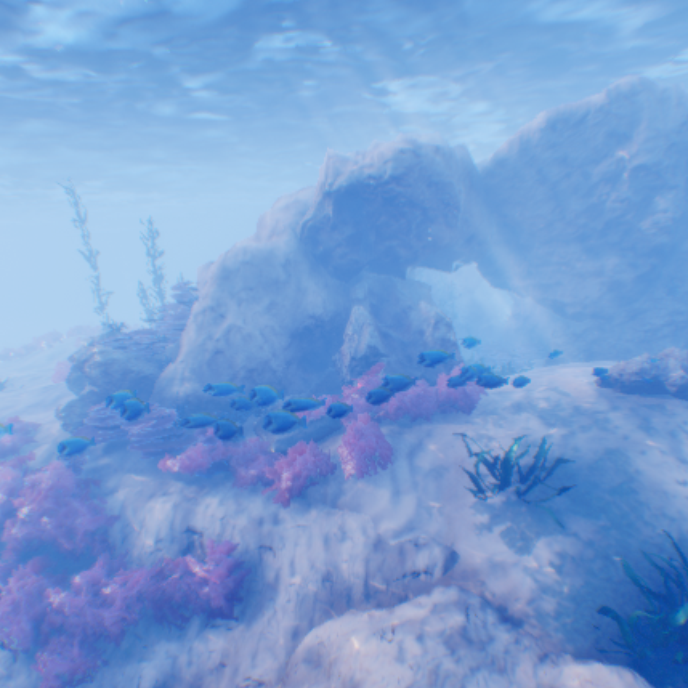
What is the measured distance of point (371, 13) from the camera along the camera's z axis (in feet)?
54.0

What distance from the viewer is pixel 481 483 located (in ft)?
31.2

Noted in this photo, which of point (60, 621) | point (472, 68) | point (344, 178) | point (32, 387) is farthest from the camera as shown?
point (472, 68)

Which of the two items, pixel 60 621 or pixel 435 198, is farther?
pixel 435 198

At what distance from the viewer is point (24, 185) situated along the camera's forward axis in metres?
38.8

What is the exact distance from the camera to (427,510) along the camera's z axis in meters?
9.19

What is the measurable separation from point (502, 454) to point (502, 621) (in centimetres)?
268

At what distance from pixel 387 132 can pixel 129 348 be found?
24.7 m

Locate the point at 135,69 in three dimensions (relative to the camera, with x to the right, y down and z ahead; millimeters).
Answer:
(-7388, -9585, 18763)

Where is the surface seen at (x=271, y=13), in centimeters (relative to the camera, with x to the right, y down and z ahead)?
(-212, -952, 1570)

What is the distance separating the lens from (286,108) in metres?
25.8

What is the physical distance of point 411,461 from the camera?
10.2m

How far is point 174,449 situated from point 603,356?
14319mm

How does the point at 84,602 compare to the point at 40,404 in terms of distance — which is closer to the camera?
the point at 84,602

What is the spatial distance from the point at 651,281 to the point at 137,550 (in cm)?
1705

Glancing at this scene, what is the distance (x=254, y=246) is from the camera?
628 inches

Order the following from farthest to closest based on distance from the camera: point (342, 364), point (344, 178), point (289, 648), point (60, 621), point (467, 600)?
point (344, 178), point (342, 364), point (60, 621), point (289, 648), point (467, 600)

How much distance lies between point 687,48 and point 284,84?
17.3 metres

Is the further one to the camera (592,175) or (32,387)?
(32,387)

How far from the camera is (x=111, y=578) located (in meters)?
9.53

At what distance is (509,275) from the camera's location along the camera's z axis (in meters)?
21.7

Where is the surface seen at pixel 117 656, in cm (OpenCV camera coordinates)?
(-405, 562, 866)

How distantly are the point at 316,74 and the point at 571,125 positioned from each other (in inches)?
402
